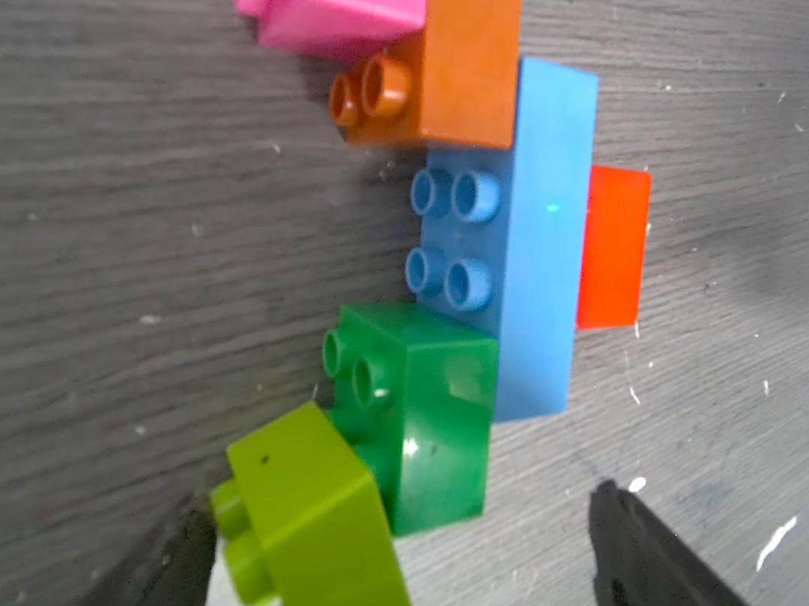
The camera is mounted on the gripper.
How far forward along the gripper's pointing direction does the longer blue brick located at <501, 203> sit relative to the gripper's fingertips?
~0.8in
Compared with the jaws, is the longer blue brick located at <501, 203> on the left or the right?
right
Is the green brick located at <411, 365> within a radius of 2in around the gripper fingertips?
yes
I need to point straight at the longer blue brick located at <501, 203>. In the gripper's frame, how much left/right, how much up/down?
right 0.7in, then up 2.1in
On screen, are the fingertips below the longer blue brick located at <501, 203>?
yes
